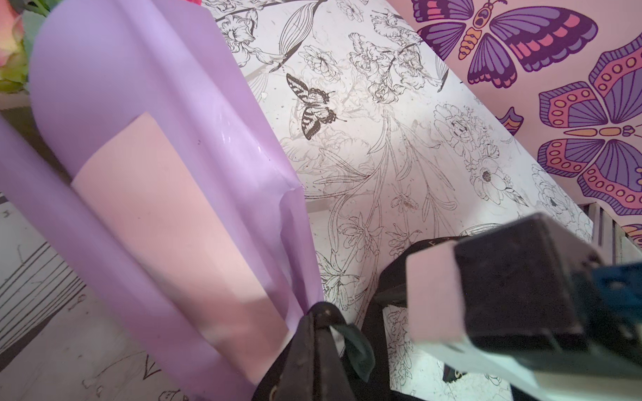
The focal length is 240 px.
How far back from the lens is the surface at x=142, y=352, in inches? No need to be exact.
5 inches.
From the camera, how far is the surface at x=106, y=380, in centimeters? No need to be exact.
13 centimeters.
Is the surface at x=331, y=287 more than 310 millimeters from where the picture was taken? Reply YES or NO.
NO.
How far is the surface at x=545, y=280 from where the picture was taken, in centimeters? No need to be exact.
6 centimeters.
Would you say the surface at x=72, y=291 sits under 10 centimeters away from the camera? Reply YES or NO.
NO.
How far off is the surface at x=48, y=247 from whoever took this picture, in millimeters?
140 millimeters.
